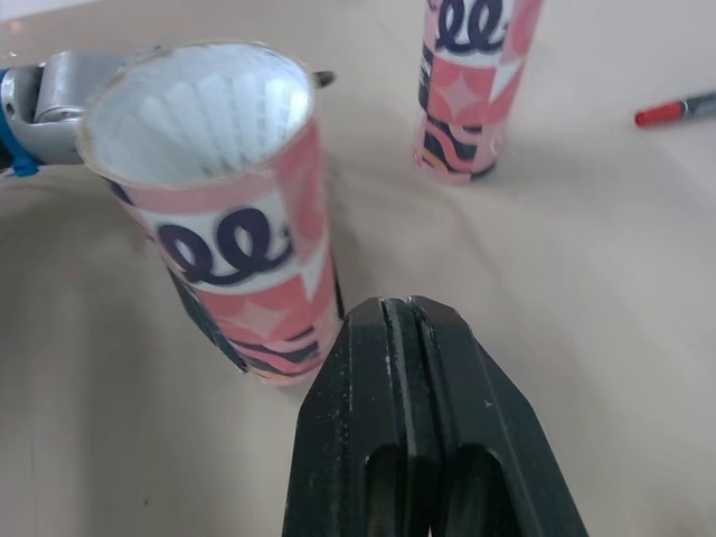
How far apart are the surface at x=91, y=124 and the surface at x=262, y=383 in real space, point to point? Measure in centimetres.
16.0
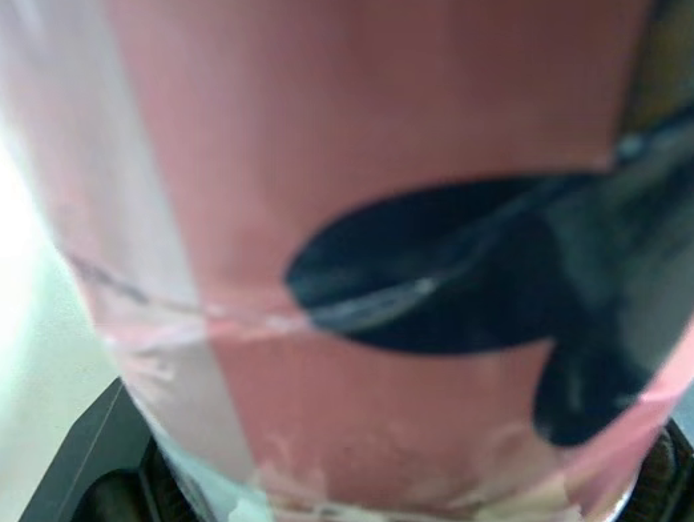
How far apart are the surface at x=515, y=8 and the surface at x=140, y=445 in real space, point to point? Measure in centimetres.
6.2
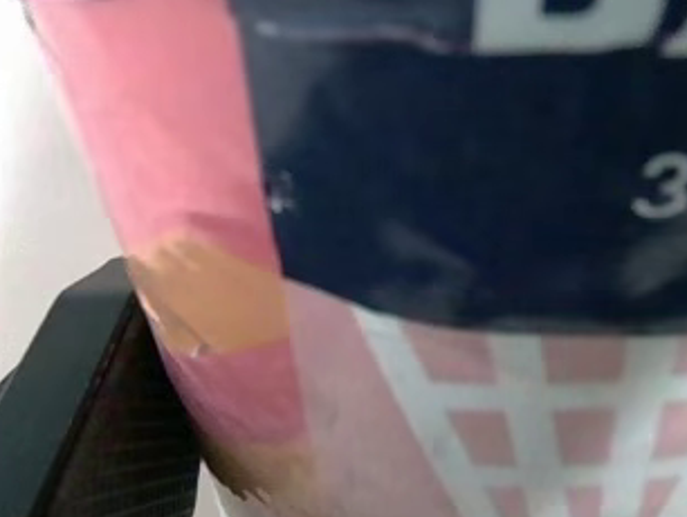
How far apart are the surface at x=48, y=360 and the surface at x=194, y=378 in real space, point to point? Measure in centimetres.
1.3
